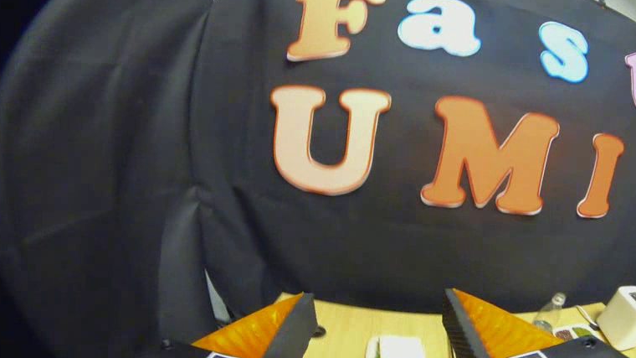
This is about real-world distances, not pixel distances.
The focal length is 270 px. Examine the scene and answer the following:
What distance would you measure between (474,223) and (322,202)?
0.432 metres

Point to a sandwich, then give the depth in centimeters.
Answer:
(397, 355), 44.2 centimeters

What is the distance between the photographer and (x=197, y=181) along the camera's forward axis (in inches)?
33.06

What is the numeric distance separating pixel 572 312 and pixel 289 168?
1.083 metres

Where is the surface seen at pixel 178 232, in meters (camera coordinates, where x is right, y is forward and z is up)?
(-0.451, 0.757, -0.186)

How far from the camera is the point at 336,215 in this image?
0.753 meters

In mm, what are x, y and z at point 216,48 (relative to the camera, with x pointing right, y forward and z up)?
(-371, 767, 489)

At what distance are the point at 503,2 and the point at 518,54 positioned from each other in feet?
0.715

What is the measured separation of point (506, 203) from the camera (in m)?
0.587

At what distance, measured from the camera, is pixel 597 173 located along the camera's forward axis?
45.5 cm

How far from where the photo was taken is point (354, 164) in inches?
28.08

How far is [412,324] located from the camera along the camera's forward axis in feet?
1.951

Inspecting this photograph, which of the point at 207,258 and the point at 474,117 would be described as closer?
the point at 474,117

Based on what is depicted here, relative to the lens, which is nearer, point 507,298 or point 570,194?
point 570,194

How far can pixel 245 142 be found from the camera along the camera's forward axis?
0.834m

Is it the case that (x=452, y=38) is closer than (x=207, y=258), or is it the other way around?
(x=452, y=38)

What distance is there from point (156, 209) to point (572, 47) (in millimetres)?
1351

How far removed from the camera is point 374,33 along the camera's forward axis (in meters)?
0.647
